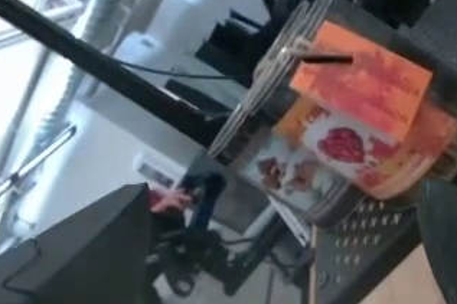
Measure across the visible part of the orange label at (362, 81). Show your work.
Real size ≈ 3.4 cm
Edges: (346, 113), (380, 46)
Apparent size = √((380 − 346)² + (113 − 46)²) = 75 px
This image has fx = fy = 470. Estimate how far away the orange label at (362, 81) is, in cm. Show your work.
Depth = focal length × real size ÷ apparent size = 470 × 3.4 ÷ 75 = 21.3 cm
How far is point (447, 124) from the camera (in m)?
0.206
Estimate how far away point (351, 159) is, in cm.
21.8
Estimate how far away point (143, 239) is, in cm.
9.6
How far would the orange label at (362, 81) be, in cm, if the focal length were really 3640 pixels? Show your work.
Depth = focal length × real size ÷ apparent size = 3640 × 3.4 ÷ 75 = 165.0 cm
